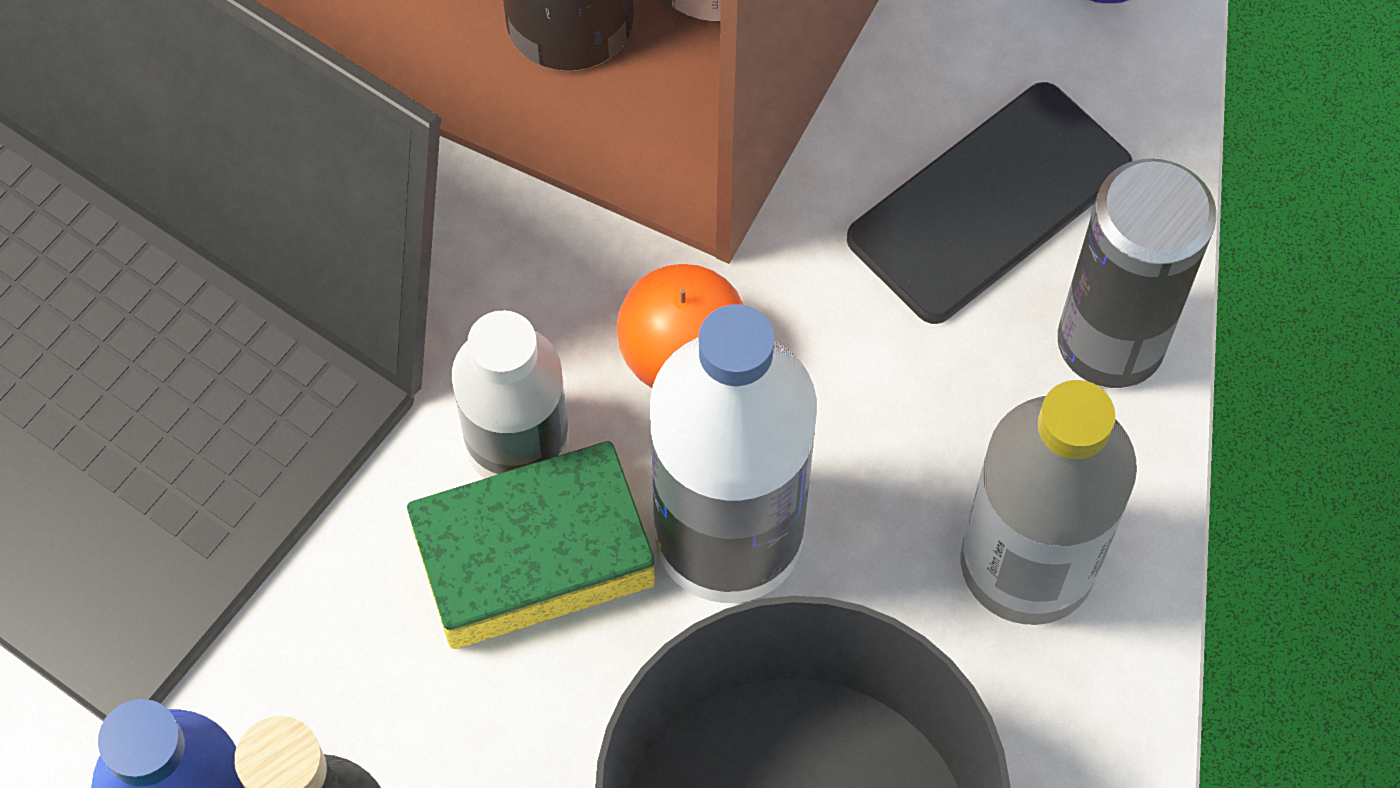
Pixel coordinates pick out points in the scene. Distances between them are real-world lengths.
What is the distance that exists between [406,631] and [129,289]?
224 mm

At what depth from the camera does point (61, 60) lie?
3.769 ft

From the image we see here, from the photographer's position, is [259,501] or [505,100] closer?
[259,501]

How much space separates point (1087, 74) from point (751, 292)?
21.7 cm

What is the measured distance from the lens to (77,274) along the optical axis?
118.6 centimetres

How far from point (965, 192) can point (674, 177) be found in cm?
14.6

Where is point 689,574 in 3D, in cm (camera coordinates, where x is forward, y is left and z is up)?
(110.8, 0.5, -8.2)

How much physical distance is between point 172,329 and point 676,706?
0.311 metres

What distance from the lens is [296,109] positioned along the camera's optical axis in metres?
1.057

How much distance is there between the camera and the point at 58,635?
1.106 metres

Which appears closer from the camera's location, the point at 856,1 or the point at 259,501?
the point at 259,501

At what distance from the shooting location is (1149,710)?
1105 millimetres

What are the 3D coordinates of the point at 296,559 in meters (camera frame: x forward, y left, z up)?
(1.136, 0.189, -0.077)

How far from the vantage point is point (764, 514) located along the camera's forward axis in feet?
3.407

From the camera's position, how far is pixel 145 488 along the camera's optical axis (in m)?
1.137

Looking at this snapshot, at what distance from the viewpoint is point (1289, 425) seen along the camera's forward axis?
201.4 centimetres

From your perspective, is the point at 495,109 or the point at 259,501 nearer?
the point at 259,501
